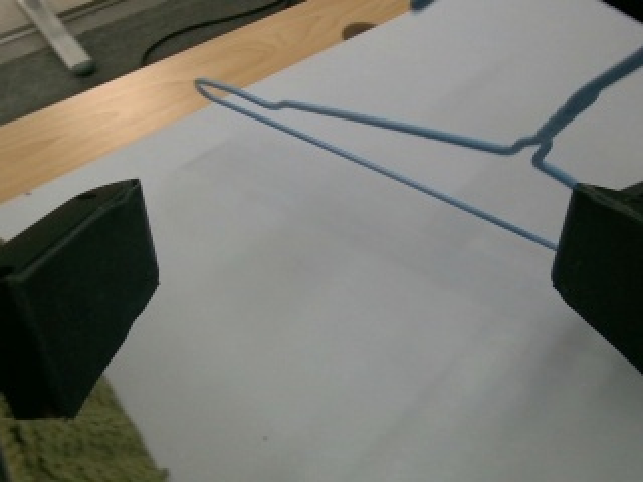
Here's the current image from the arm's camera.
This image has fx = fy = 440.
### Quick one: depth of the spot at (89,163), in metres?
About 0.318 m

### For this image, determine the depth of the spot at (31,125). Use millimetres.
About 355 mm

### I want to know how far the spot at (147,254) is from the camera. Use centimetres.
About 8.8 cm

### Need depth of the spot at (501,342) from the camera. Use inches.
About 10.5 in

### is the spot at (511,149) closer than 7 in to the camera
Nope

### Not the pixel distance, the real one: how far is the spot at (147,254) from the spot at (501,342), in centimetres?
About 24.0 cm

